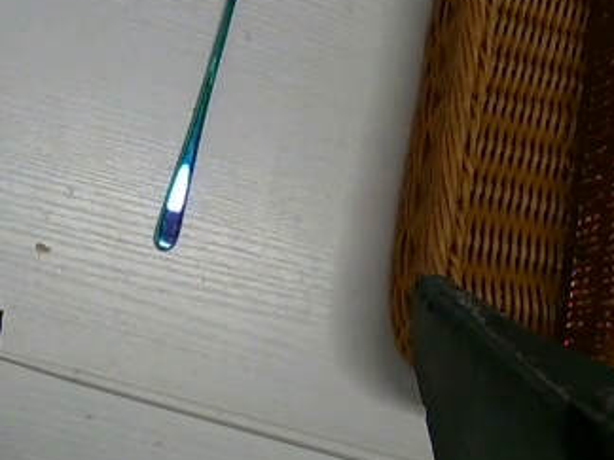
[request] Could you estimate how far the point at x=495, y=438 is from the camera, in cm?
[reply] about 10.6 cm
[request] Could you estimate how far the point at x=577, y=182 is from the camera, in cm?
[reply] about 42.8 cm
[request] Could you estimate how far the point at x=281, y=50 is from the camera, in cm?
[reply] about 39.5 cm
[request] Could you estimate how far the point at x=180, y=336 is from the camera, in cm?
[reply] about 35.2 cm
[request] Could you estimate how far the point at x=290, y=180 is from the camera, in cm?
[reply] about 38.4 cm
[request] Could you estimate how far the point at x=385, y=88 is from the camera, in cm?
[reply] about 41.2 cm
